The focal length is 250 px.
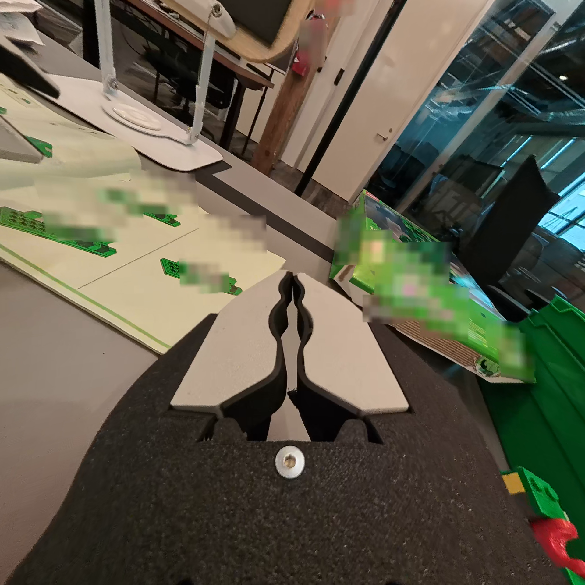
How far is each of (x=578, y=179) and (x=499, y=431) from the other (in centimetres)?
608.9

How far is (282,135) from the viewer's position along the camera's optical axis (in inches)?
84.64

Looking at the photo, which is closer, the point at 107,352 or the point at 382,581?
the point at 382,581

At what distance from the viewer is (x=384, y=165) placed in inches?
134.98

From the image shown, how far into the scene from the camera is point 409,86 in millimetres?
2833

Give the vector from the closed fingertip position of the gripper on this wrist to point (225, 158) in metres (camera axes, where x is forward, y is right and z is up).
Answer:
(0.312, -0.124, 0.239)

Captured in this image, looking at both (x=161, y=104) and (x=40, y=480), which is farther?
(x=161, y=104)

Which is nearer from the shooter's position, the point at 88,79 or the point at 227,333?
the point at 227,333

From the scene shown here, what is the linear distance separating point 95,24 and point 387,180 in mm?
3281

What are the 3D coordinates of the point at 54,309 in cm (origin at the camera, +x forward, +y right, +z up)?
(14.3, -13.8, -1.0)

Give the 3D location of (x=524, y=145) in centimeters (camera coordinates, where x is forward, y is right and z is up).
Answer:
(405.1, 382.4, 242.1)

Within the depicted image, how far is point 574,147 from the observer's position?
402.0cm

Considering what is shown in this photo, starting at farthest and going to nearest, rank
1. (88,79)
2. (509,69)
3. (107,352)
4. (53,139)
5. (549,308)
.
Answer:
(509,69) → (88,79) → (549,308) → (53,139) → (107,352)

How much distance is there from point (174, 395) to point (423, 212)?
3.46 metres

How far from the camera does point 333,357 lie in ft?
0.25

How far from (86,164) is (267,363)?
28.0cm

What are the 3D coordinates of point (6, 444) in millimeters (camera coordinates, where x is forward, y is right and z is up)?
(99, -116, -61)

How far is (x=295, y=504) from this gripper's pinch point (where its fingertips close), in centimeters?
11.0

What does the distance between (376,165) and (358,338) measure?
3.80 m

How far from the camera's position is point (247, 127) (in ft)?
11.23

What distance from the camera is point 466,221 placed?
9.911 ft

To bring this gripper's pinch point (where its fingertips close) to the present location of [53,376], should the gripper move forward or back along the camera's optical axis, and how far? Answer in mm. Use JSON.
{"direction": "back", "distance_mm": 22}

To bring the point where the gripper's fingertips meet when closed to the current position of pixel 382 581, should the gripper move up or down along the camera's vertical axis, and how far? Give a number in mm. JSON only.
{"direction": "down", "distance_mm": 52}

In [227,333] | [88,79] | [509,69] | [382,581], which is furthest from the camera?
[509,69]

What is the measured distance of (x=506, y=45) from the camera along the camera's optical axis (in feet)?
8.62

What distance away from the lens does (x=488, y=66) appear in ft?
9.00

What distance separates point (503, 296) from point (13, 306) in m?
0.89
